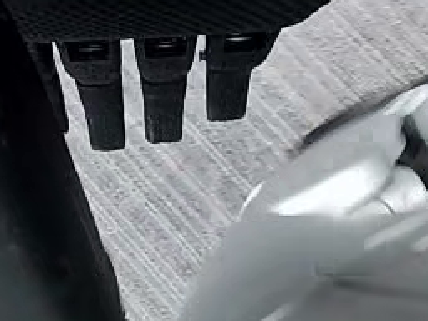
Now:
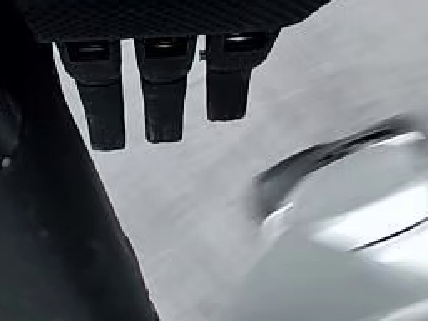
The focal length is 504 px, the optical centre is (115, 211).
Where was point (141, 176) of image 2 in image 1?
hidden
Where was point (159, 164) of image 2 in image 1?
hidden
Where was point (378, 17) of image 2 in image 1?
hidden
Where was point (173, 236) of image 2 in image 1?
hidden
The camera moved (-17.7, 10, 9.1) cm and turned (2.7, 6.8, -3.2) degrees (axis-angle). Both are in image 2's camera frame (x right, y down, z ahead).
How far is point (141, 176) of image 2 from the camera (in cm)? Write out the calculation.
Match in image 1: hidden, so can't triangulate
Depth ≈ 63.8 cm
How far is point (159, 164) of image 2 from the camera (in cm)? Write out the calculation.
Match in image 1: hidden, so can't triangulate
Depth ≈ 62.9 cm
